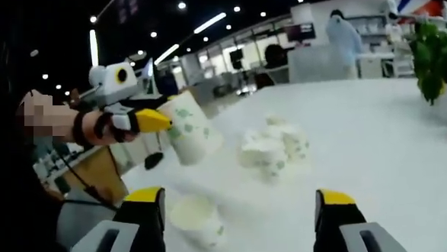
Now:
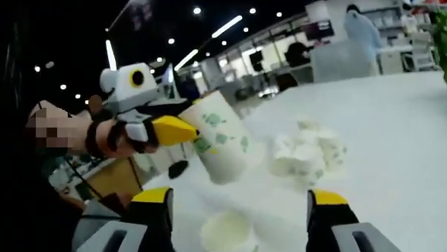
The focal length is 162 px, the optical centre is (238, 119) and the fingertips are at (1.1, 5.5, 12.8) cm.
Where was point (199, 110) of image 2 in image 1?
[173, 105]
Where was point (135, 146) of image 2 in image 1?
[115, 135]
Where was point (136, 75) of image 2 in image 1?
[121, 72]
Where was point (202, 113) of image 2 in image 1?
[175, 108]
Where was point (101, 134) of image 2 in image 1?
[87, 123]
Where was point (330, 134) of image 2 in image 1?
[293, 129]
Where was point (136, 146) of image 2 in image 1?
[117, 135]
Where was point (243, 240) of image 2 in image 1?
[206, 219]
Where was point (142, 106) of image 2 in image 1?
[125, 100]
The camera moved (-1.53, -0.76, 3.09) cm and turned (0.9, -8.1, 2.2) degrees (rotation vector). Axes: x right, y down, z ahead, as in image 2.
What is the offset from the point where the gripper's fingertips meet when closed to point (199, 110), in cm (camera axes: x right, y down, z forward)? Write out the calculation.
Match in image 1: (173, 105)
Lens distortion: small
With the camera's turn undone = (173, 105) rotated by (-0.9, 8.1, -2.2) degrees = (198, 110)
Shift in x = 198 − 199 = -1 px, too small to triangulate
Depth ≈ 14.6 cm
Right of the camera = (x − centre x) × depth / focal length = (199 − 238) × 14.6 / 162 = -3.5 cm
Down from the camera = (y − centre y) × depth / focal length = (110 − 119) × 14.6 / 162 = -0.8 cm
Offset = (right, down, depth) − fingertips = (-3.5, -0.8, 14.6) − (1.1, 5.5, 12.8) = (-4.6, -6.3, 1.8) cm
Between the fingers? no
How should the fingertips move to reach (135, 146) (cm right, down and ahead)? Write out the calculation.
Match in image 1: (115, 135)
Lens distortion: too large to triangulate
Depth ≈ 22.0 cm
Right of the camera ≈ -16.6 cm
Down from the camera ≈ 4.3 cm
Offset = (right, down, depth) − fingertips = (-16.6, 4.3, 22.0) − (1.1, 5.5, 12.8) = (-17.7, -1.2, 9.2) cm
Between the fingers? no
